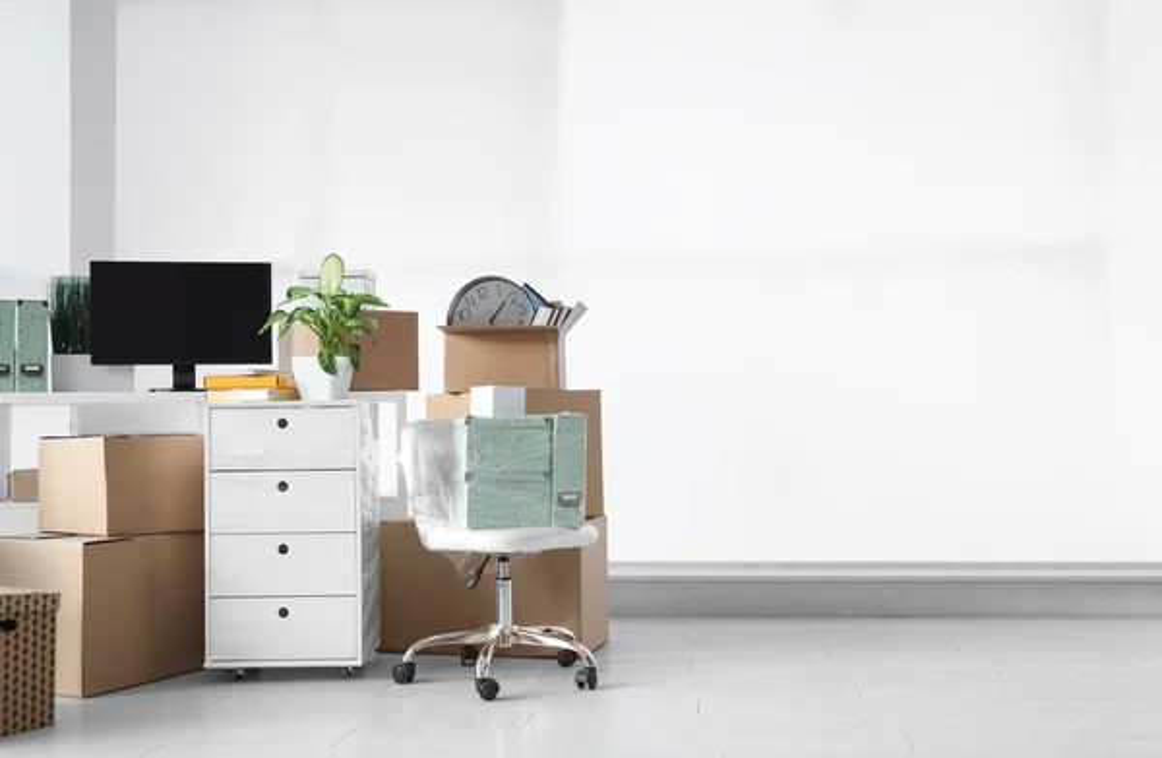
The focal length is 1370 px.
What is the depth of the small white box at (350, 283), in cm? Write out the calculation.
Edges: (298, 277), (377, 282)
Physical span ≈ 24.0 cm
Apparent span = √((377 − 298)² + (282 − 277)²) = 79 px
Distance = focal length × physical span / apparent span = 1370 × 24.0 / 79 = 416.2 cm
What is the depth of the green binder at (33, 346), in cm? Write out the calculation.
Edges: (33, 300), (33, 392)
Physical span ≈ 26.2 cm
Apparent span = 392 − 300 = 92 px
Distance = focal length × physical span / apparent span = 1370 × 26.2 / 92 = 390.2 cm
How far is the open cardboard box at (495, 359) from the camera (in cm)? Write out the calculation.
Edges: (443, 359), (564, 355)
Physical span ≈ 36.4 cm
Apparent span = √((564 − 443)² + (359 − 355)²) = 121 px
Distance = focal length × physical span / apparent span = 1370 × 36.4 / 121 = 412.1 cm
